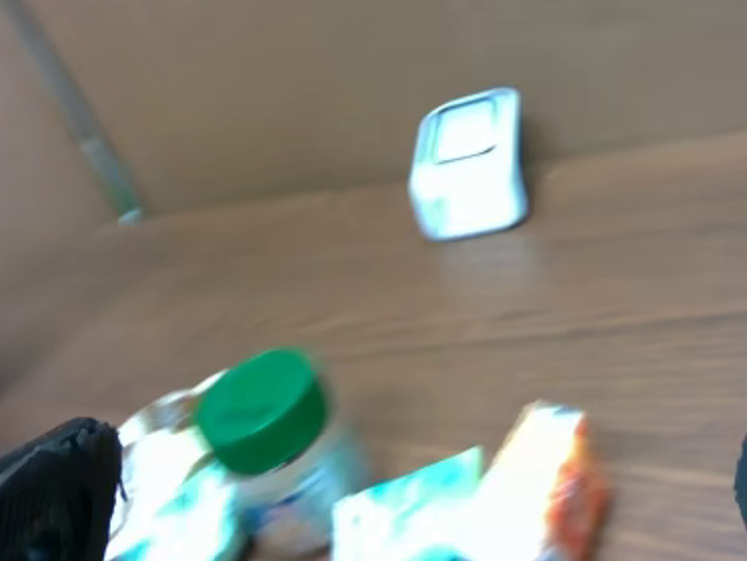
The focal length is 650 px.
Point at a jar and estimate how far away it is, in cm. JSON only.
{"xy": [267, 417], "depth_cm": 29.1}
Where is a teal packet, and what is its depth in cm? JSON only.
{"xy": [395, 519], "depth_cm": 28.0}
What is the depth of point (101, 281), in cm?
82.8
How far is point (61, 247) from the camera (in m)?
1.055
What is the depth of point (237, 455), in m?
0.290
